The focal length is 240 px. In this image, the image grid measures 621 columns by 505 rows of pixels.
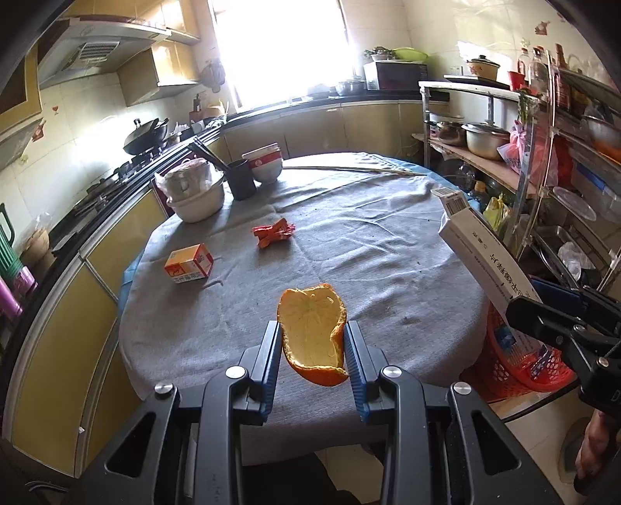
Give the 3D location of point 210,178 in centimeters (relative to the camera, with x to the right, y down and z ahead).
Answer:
(-26.3, -23.6, 56.7)

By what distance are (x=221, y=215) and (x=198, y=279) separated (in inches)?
9.82

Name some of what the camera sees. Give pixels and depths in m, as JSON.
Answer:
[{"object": "box", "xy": [481, 256], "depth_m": 0.110}, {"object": "small orange carton", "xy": [189, 264], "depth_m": 0.387}, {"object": "crumpled red wrapper", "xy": [273, 232], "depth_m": 0.443}, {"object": "round table", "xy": [349, 241], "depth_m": 0.412}, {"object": "orange peel", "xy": [312, 333], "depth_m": 0.122}, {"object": "white pot", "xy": [194, 190], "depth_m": 0.543}]

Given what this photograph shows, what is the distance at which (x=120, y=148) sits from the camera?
3.360 feet

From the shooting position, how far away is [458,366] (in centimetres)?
22.9

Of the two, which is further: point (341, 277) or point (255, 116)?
point (255, 116)

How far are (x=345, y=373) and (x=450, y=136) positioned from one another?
1.126m

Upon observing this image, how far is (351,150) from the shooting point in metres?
1.545

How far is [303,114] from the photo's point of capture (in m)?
1.396

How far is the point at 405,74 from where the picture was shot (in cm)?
126.1

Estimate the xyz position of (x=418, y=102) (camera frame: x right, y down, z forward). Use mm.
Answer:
(783, -1176, 1279)

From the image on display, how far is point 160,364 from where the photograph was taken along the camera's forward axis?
11.18 inches

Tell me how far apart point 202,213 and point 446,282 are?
1.917 feet

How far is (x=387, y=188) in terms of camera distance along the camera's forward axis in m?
0.532

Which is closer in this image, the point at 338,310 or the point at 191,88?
the point at 338,310

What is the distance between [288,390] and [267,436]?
0.059 metres

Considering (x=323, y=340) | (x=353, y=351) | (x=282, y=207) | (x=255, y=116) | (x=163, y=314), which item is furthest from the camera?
(x=255, y=116)

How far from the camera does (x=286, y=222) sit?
0.452m
